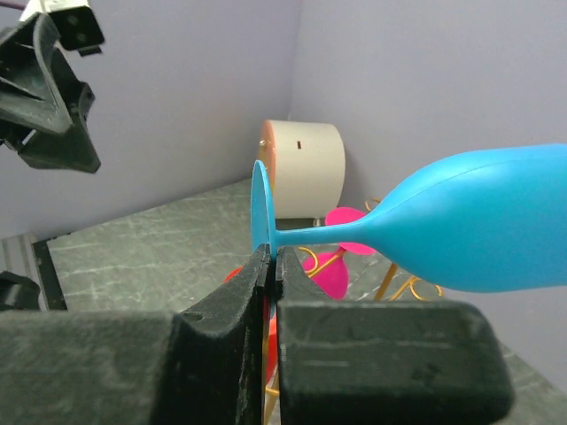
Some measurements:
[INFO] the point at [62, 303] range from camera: 67.2 cm
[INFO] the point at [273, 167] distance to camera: 76.8 cm
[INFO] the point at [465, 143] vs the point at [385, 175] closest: The point at [465, 143]
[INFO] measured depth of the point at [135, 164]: 85.1 cm
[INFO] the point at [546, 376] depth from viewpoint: 68.0 cm
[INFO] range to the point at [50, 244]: 77.8 cm
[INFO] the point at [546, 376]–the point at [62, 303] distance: 96.1 cm
